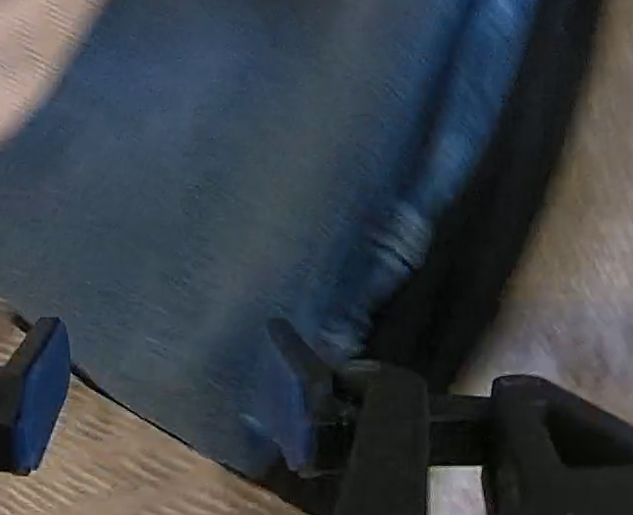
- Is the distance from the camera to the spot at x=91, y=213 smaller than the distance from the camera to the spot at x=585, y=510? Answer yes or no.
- No
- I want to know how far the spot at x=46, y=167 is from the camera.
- 27.9 cm
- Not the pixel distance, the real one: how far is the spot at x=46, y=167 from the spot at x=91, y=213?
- 4.0 cm
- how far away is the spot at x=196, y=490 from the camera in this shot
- 25.8 cm
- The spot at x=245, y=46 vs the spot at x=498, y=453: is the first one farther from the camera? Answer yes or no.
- Yes
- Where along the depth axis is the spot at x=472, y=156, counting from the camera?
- 21.6 cm
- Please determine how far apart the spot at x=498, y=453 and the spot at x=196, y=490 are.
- 19.3 cm
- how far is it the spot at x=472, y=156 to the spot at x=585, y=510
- 15.5 cm
